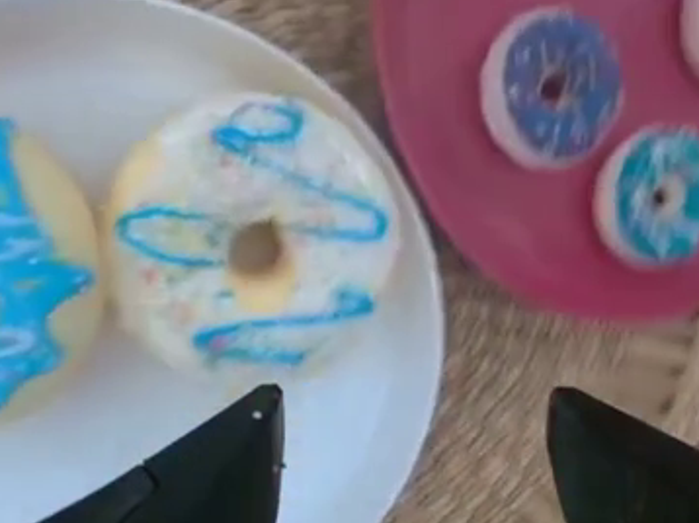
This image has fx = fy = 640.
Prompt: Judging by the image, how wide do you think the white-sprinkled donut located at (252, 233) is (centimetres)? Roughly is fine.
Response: Approx. 8 cm.

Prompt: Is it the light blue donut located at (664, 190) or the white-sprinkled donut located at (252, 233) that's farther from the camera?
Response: The light blue donut.

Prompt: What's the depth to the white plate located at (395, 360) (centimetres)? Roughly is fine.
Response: Approx. 21 cm.

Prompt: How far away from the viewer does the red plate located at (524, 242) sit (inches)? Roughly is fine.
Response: Approx. 9 in.

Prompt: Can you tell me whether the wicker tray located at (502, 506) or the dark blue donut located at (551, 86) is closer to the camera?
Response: The dark blue donut.

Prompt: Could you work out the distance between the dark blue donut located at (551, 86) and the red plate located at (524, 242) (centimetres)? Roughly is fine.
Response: Approx. 5 cm.

